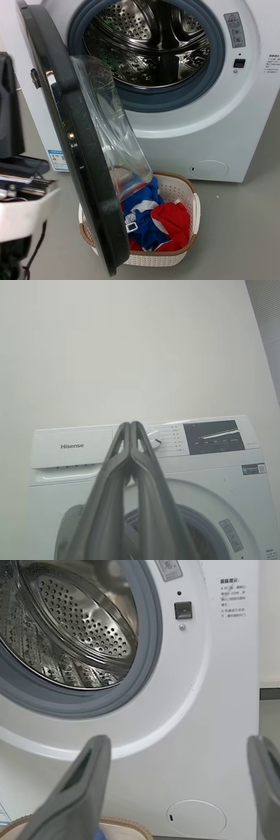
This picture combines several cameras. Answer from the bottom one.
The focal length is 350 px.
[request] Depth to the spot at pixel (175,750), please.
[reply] Approx. 0.567 metres.
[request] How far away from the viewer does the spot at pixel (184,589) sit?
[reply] Approx. 0.450 metres.
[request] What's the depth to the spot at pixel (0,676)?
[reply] Approx. 0.616 metres.
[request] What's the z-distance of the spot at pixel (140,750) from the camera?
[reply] Approx. 0.584 metres.
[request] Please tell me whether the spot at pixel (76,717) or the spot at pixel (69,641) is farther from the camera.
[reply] The spot at pixel (69,641).
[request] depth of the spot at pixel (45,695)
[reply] Approx. 0.627 metres.
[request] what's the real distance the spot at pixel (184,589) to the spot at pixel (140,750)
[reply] Approx. 0.268 metres.
